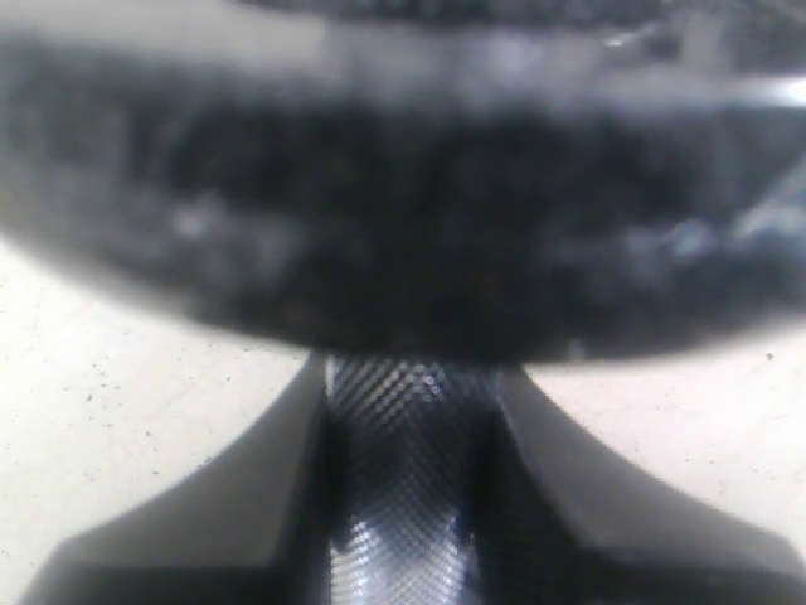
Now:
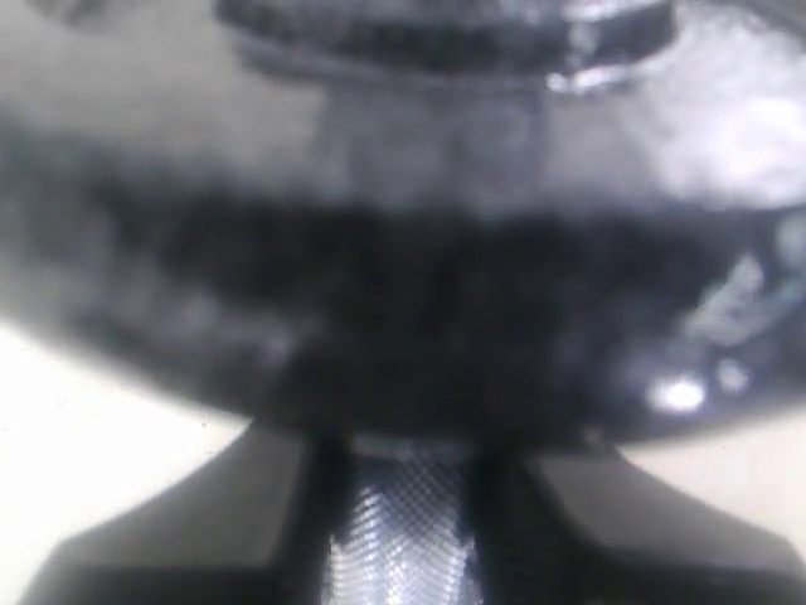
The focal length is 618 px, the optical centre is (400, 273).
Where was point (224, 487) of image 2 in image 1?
on the gripper
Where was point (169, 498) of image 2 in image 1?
on the gripper
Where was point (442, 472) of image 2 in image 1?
moved
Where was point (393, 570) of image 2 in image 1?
out of view
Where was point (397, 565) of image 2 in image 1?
out of view
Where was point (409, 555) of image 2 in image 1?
out of view
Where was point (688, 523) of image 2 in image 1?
on the gripper
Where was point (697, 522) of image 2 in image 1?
on the gripper
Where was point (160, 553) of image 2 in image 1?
on the gripper
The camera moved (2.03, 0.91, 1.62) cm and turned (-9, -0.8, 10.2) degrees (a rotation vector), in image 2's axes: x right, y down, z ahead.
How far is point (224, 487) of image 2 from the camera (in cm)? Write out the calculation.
Same point in image 1: it moves with the camera, so can't triangulate
Depth by eye ≈ 7.3 cm
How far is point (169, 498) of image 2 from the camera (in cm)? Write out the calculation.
Same point in image 1: it moves with the camera, so can't triangulate
Depth by eye ≈ 6.9 cm
